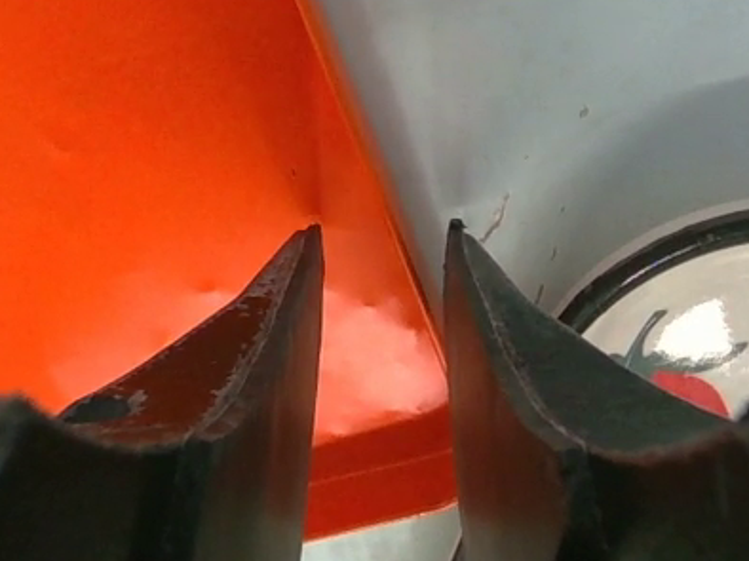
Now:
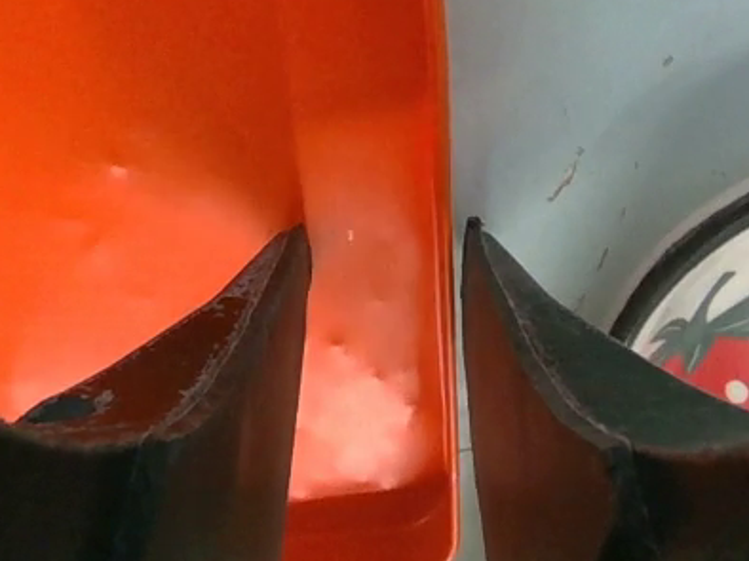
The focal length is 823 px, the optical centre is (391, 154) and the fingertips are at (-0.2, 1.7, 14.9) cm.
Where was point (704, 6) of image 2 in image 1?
[615, 61]
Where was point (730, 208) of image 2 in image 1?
[644, 253]
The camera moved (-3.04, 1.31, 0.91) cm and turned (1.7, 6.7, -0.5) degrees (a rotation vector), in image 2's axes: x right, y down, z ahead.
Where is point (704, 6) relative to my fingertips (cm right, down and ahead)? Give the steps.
Match in image 1: (615, 61)
Lens distortion: small
Without the rotation = (615, 61) rotated by (-1.7, -6.7, 0.5) degrees = (515, 89)
Disparity in x = 515 - 704 = -189 px
Pixels from centre = 515 - 391 = 124 px
Depth = (focal length * move right - pixels from centre * move ahead) / disparity = (823 * (-3.04) - 124 * 0.91) / (-189) = (-2501.92 - 112.84) / (-189) = -2614.76 / (-189) = 13.8 cm
Right of the camera = (x - centre x) * depth / focal length = (704 - 391) * 13.8 / 823 = 5.2 cm
Down from the camera = (y - centre y) * depth / focal length = (6 - 154) * 13.8 / 823 = -2.5 cm
From the fingertips = (right, down, depth) - fingertips = (5.2, -2.5, 13.8) - (-0.2, 1.7, 14.9) = (5.4, -4.2, -1.1) cm
Would closing now pinch that exact spot? no
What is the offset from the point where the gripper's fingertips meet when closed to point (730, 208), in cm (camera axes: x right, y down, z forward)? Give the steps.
Match in image 1: (644, 253)
Lens distortion: small
Without the rotation = (644, 253) rotated by (-1.7, -6.7, 0.5) degrees = (542, 276)
Disparity in x = 542 - 730 = -188 px
Pixels from centre = 542 - 391 = 151 px
Depth = (focal length * move right - pixels from centre * move ahead) / disparity = (823 * (-3.04) - 151 * 0.91) / (-188) = (-2501.92 - 137.41) / (-188) = -2639.33 / (-188) = 14.0 cm
Right of the camera = (x - centre x) * depth / focal length = (730 - 391) * 14.0 / 823 = 5.8 cm
Down from the camera = (y - centre y) * depth / focal length = (208 - 154) * 14.0 / 823 = 0.9 cm
From the fingertips = (right, down, depth) - fingertips = (5.8, 0.9, 14.0) - (-0.2, 1.7, 14.9) = (6.0, -0.8, -0.9) cm
Would closing now pinch that exact spot? no
